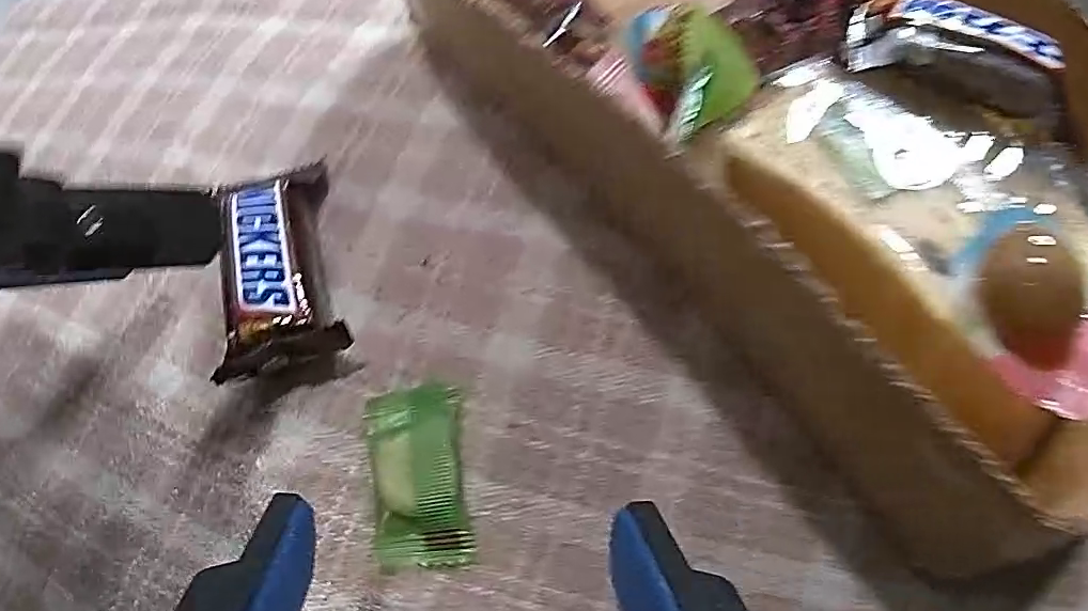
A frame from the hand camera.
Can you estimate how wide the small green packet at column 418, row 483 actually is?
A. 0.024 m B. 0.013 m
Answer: A. 0.024 m
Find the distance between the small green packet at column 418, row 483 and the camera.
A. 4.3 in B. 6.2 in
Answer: B. 6.2 in
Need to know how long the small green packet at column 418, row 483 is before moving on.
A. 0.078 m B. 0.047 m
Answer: B. 0.047 m
